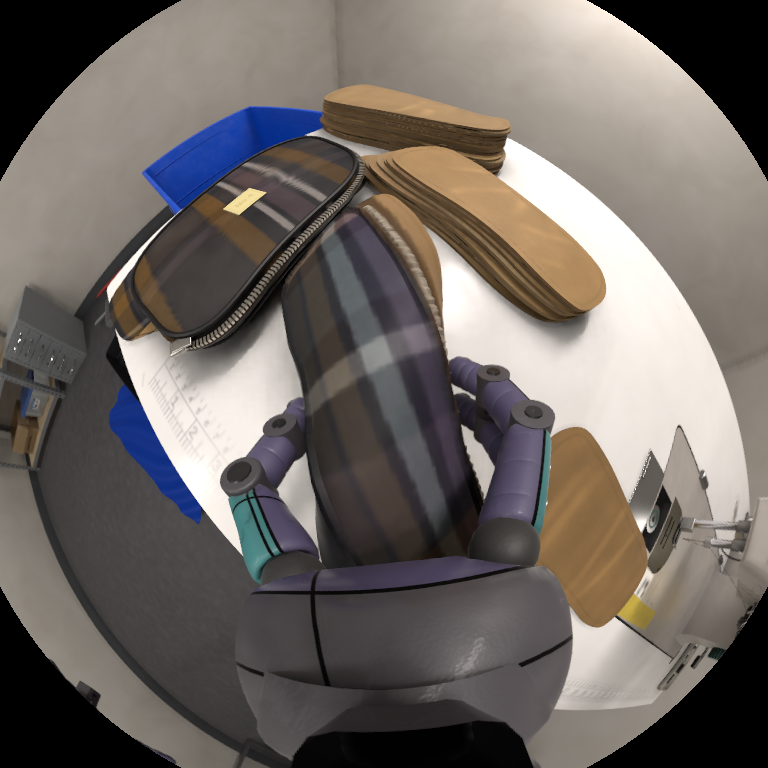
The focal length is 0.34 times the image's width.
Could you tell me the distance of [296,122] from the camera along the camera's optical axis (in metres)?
0.412

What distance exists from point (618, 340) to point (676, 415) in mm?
113

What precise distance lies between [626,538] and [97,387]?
6.491 feet

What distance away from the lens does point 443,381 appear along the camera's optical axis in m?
0.077

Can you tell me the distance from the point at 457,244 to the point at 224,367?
0.540 feet

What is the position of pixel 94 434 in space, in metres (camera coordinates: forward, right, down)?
(0.789, -1.618, 0.282)

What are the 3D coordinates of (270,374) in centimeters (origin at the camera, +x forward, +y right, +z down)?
(13.1, -6.1, -0.5)

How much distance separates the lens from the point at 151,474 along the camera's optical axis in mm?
779

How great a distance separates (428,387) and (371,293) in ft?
0.114

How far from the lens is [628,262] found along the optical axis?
174 millimetres

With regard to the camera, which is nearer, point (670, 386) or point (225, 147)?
point (670, 386)

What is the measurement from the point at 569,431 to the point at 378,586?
150mm

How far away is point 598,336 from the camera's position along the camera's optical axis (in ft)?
0.479

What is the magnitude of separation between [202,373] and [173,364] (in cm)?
2.8

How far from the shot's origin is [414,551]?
64 millimetres

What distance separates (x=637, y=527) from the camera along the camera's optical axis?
0.109m

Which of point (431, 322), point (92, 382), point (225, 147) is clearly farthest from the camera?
point (92, 382)

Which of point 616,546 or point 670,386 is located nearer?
point 616,546

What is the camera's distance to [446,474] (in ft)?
0.242

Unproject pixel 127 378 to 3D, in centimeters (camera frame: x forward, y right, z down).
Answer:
(83.8, -125.0, -2.7)

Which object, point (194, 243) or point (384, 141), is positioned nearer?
point (194, 243)

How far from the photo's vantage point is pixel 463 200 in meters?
0.137

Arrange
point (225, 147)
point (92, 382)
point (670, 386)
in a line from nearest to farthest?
1. point (670, 386)
2. point (225, 147)
3. point (92, 382)
